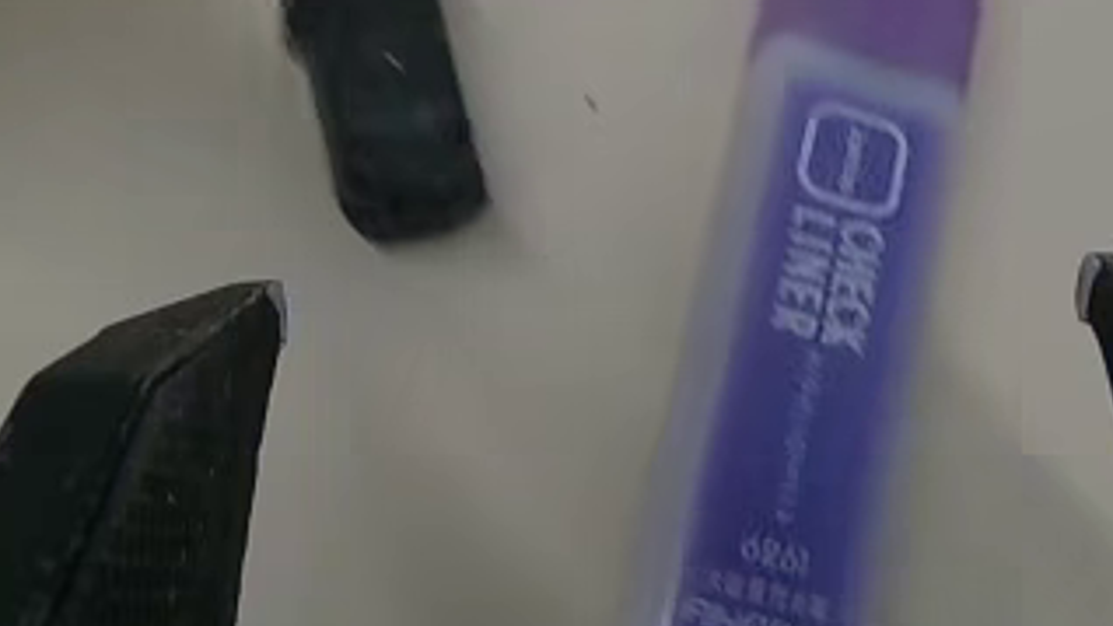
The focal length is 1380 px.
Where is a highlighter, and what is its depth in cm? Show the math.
Position in the image: (827, 288)
Opposite edges: (699, 282), (916, 317)
Apparent size = √((916 - 699)² + (317 - 282)²) = 220 px
Physical size ≈ 2.5 cm
Depth = focal length · physical size / apparent size = 1380 · 2.5 / 220 = 15.7 cm
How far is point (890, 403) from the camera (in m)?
0.15
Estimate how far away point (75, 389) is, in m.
0.08
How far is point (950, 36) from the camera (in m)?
0.17
